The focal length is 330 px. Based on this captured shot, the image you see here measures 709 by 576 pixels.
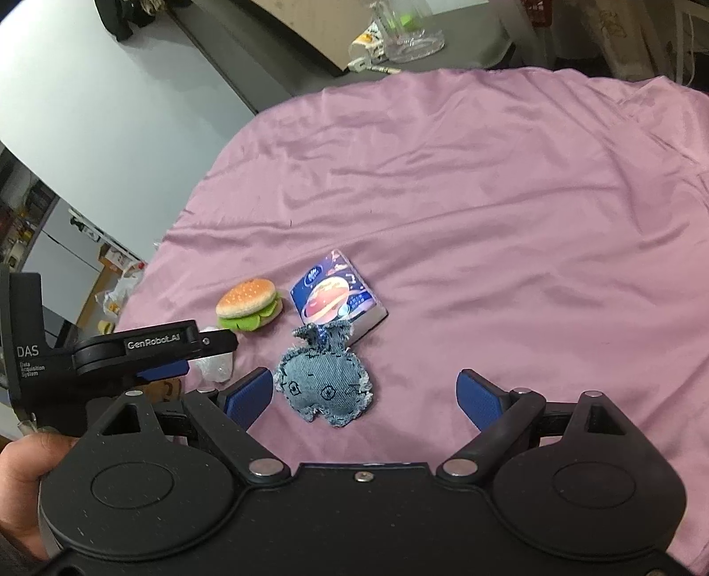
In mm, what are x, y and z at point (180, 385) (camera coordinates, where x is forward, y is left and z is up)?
(301, 195, -99)

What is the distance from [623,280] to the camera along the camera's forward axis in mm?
158

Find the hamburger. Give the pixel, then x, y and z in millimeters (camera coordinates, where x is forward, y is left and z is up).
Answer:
(249, 304), at (249, 90, -9)

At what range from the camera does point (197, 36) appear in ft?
3.372

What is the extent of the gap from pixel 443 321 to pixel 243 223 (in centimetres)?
28.9

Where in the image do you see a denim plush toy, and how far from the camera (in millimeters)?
(324,380), 192 millimeters

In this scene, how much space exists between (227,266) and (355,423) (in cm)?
24.8

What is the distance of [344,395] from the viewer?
19.0 cm

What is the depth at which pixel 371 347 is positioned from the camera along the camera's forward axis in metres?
0.215

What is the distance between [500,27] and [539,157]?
0.458 metres

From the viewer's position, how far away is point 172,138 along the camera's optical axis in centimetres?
118.8

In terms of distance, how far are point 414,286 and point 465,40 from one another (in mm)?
530

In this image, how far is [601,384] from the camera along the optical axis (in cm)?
14.1

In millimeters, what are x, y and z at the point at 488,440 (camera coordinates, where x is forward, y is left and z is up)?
(66, -28, -34)

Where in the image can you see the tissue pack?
(335, 299)

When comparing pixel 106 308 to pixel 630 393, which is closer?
pixel 630 393

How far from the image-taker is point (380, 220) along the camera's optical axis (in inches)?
10.71

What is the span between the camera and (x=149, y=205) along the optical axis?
1206 mm

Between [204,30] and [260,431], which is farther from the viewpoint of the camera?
[204,30]

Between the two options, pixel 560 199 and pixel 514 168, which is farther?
pixel 514 168
